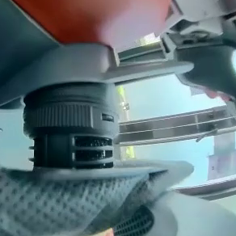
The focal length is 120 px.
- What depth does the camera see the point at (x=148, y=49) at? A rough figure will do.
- roughly 1.2 meters
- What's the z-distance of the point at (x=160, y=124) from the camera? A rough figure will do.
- roughly 1.3 meters
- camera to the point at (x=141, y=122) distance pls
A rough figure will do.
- roughly 1.4 meters
